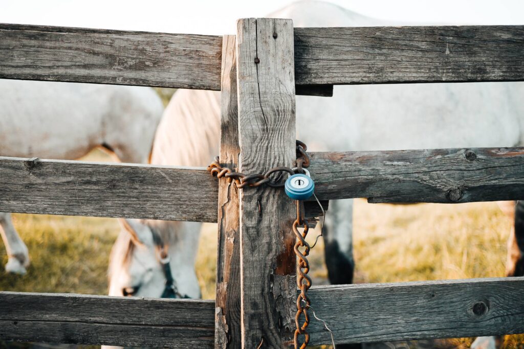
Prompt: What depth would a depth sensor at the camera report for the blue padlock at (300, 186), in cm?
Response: about 89.1 cm

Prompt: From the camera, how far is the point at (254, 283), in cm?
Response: about 95.1 cm

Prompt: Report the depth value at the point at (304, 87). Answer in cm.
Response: about 100.4 cm

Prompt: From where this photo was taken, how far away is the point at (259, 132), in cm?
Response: about 94.2 cm

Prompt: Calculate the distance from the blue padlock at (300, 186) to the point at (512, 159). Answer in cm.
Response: about 44.5 cm

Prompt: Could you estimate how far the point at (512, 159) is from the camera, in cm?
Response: about 104.1 cm

